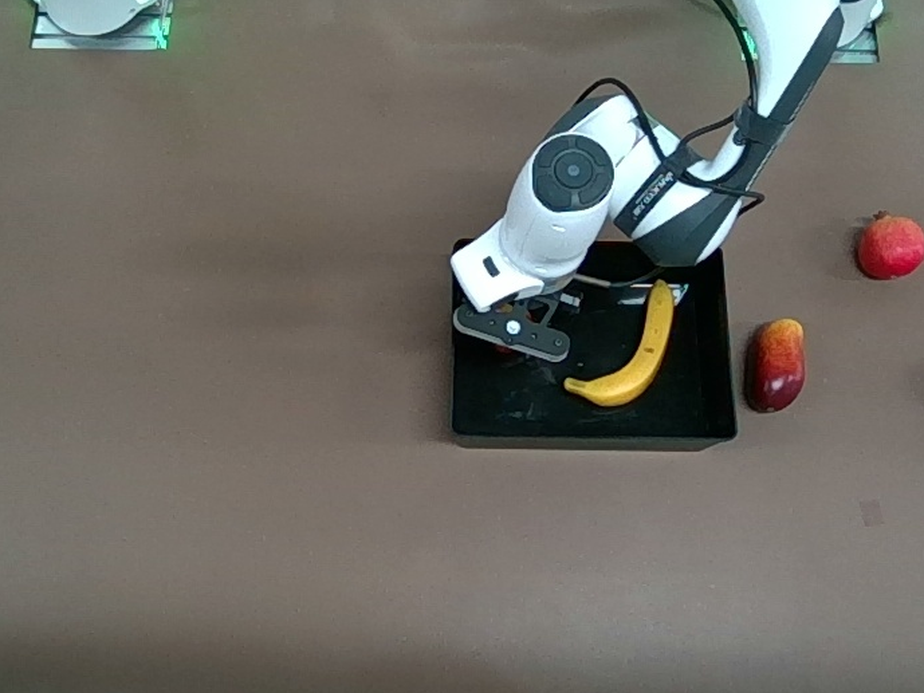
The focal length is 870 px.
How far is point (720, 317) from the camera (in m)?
1.08
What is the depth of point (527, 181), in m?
0.75
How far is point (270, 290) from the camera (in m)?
1.14
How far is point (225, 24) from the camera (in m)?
1.28
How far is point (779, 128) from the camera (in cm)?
72.7
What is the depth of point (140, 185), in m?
1.19
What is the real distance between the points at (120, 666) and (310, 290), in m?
0.50
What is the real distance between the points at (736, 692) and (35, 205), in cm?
107.1
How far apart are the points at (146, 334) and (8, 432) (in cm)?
20.2
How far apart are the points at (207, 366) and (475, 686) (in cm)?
50.5
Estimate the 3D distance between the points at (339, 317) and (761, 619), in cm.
62.4
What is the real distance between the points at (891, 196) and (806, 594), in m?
0.55
